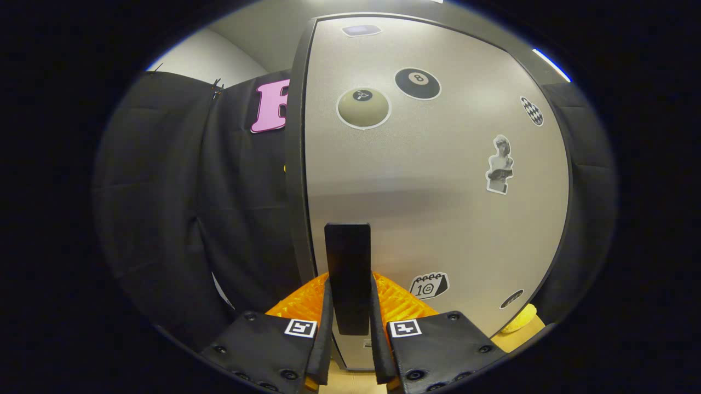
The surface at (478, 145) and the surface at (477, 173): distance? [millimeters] 29 millimeters
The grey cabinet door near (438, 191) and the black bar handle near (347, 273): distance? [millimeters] 102 millimeters
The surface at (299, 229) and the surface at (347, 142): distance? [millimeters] 89 millimeters
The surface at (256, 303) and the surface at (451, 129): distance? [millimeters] 1039 millimeters
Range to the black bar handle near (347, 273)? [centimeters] 11.3 centimeters
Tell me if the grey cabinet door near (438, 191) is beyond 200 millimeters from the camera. no
